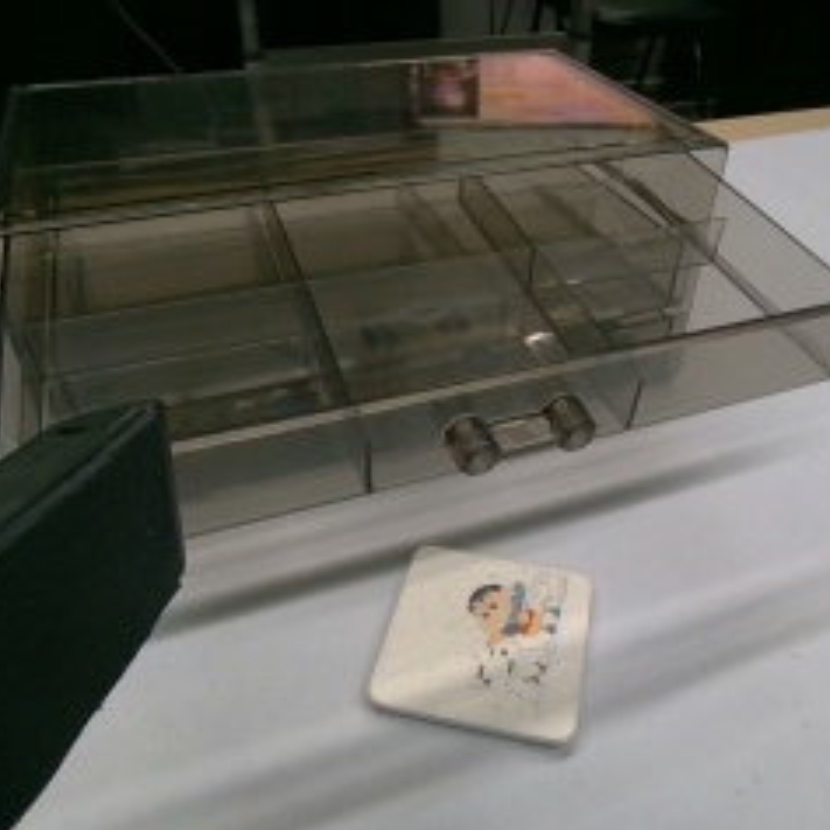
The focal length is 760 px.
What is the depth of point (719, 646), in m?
0.230
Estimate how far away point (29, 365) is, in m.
0.196
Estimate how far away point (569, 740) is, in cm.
20.3
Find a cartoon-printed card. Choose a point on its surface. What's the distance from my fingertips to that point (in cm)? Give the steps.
Where the fingertips would meet: at (562, 471), depth ≈ 11.4 cm
Cartoon-printed card: at (478, 670), depth ≈ 21.6 cm
Ahead = object depth - fingertip depth = 21.6 - 11.4 = 10.2 cm
Right of the fingertips ≈ -1.5 cm
Down from the fingertips ≈ 6.3 cm
Distance = sqrt(ahead^2 + right^2 + down^2) = sqrt(10.2^2 + (-1.5)^2 + 6.3^2) = 12.1 cm
